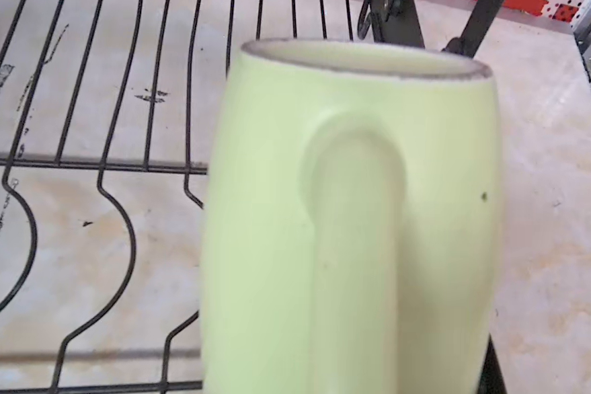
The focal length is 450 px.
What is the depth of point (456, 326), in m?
0.101
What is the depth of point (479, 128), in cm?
9.7
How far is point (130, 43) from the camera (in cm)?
26.0
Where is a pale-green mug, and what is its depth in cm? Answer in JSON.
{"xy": [353, 203], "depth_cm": 7.6}
